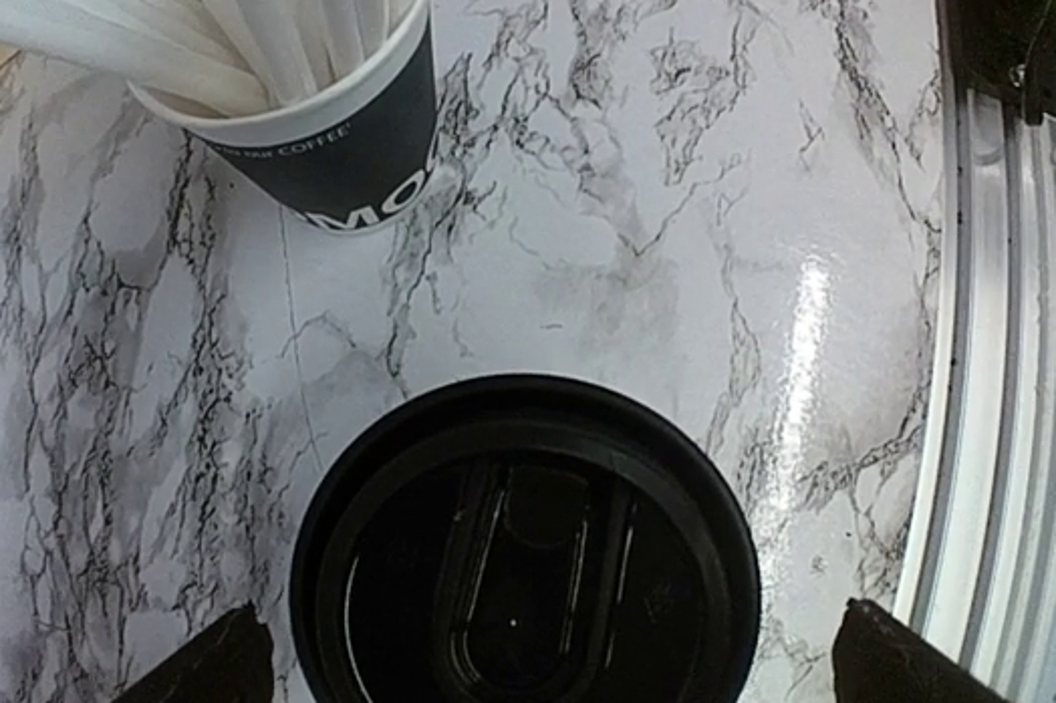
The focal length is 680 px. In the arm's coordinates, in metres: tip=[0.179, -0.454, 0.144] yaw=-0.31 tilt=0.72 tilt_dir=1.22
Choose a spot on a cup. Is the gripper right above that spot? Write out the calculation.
Cup: pixel (345, 156)
Spot straight below the gripper: (549, 642)
Offset right in the image ≈ -0.053 m
Offset up in the image ≈ 0.113 m
Image right, in the arm's axes = (cos(yaw), sin(yaw)) = (cos(-0.31), sin(-0.31)) = (0.952, -0.305)
Image up, in the arm's axes = (-sin(yaw), cos(yaw)) = (0.305, 0.952)
Move = offset right · image right + offset up · image up = -0.053 · (0.952, -0.305) + 0.113 · (0.305, 0.952) = (-0.016, 0.124) m
Target = tip + move = (0.179, -0.454) + (-0.016, 0.124) = (0.163, -0.330) m
Length of the move = √((-0.016)² + 0.124²) = 0.125 m
Lined up (within 0.02 m)? 0.125 ≥ 0.02, so no
